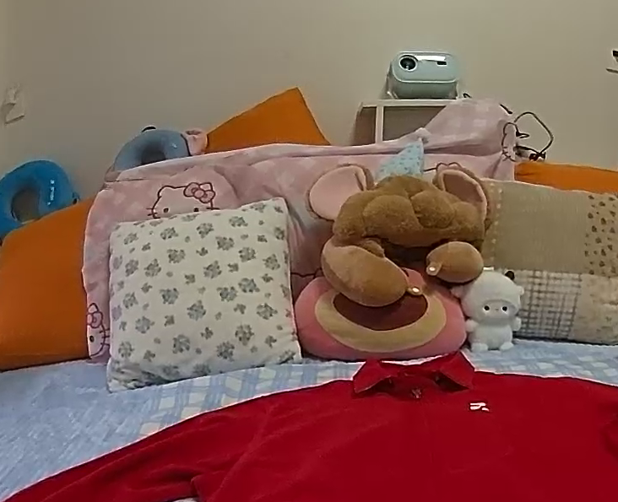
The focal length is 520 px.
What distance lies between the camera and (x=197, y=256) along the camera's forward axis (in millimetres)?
1051

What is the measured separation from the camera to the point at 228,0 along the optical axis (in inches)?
58.53

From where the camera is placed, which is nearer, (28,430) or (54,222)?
(28,430)

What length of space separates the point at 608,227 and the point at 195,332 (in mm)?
898

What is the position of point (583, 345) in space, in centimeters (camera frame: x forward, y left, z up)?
(101.9, -60.2, -18.2)

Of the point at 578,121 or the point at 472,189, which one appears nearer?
the point at 472,189

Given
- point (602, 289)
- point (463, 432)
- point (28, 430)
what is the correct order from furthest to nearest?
point (602, 289) → point (28, 430) → point (463, 432)

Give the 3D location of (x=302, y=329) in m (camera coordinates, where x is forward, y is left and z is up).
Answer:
(1.044, 0.013, -0.158)

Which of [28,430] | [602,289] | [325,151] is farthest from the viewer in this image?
[325,151]

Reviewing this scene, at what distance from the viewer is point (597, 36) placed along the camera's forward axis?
56.22 inches

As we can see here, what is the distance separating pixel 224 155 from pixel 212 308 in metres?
0.472

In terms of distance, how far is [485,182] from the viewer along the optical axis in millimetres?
1151

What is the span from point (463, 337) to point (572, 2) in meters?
1.232

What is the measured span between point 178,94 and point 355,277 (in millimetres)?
903

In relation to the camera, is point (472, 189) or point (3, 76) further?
point (3, 76)

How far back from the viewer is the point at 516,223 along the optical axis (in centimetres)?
108.1

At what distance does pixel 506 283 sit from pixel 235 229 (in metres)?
0.574

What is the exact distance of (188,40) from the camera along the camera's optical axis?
59.07 inches

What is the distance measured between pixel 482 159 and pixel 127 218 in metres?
0.886

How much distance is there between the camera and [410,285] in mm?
1009

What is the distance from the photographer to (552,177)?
125.1cm

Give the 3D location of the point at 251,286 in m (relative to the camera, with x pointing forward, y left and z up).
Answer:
(1.038, 0.115, -0.069)

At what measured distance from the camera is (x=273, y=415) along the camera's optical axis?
2.432 feet
